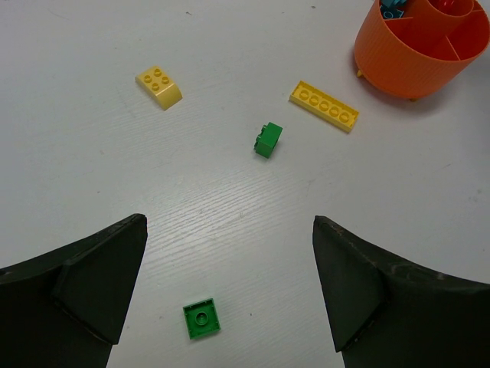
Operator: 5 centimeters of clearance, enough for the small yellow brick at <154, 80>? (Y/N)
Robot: Y
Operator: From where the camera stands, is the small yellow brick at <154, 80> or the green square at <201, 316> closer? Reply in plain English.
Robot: The green square is nearer the lens.
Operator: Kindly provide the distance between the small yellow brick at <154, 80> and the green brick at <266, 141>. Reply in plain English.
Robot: The distance is about 17.0 centimeters.
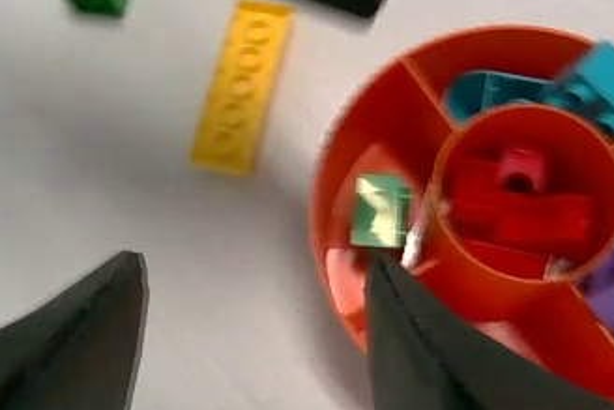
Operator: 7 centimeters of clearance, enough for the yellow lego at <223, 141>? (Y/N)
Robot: Y
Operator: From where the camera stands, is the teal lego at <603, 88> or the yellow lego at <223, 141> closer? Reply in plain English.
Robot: The teal lego is nearer the lens.
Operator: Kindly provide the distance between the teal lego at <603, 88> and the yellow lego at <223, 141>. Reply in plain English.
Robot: The distance is about 18.5 centimeters.
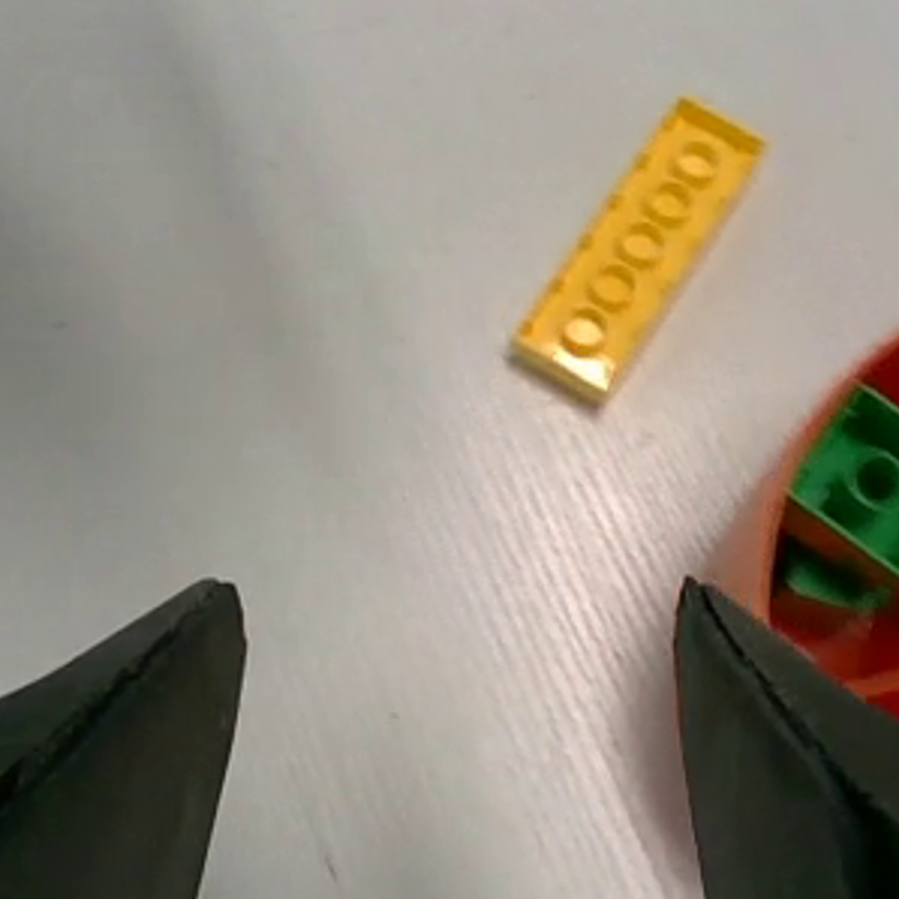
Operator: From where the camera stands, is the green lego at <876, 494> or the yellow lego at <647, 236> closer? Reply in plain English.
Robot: The green lego is nearer the lens.
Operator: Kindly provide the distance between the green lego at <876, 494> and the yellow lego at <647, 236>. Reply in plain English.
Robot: The distance is about 12.6 centimeters.
